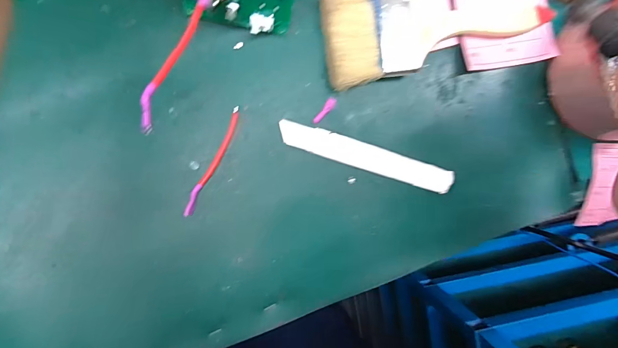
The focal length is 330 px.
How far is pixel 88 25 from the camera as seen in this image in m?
0.260

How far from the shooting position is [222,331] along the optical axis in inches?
11.42

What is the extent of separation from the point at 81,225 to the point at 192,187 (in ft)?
0.309

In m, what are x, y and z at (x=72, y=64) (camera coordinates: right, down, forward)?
(-0.187, -0.087, 0.262)

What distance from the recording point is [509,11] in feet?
0.939

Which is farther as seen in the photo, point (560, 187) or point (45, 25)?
point (560, 187)

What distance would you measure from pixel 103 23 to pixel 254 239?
21.1cm

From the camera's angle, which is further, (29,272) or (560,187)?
(560,187)

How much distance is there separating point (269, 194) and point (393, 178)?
111mm

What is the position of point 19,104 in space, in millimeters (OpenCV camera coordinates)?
(-223, -54, 256)

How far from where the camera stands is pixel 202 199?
28.0 centimetres

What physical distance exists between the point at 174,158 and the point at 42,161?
102 mm

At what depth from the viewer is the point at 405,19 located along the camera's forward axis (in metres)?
0.270

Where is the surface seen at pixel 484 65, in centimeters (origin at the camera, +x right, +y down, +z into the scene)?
(15.3, -9.4, 28.8)

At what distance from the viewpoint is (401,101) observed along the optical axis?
0.964 feet

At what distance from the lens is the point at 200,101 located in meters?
0.278

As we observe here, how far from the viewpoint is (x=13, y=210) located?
0.262 m

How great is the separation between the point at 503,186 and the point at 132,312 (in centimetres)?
34.8

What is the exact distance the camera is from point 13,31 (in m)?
0.250

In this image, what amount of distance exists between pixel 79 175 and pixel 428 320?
1.557ft
